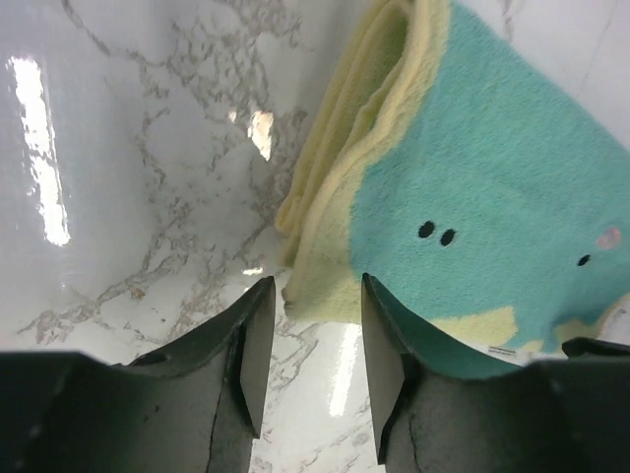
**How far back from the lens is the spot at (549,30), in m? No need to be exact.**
Approximately 0.16 meters.

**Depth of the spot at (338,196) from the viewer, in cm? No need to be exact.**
Approximately 13 centimeters.

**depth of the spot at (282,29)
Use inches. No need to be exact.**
Approximately 5 inches.

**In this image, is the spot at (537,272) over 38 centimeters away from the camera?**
No.

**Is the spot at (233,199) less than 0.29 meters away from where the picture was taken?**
Yes.

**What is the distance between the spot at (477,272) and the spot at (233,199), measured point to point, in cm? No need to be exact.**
Approximately 12 centimeters.

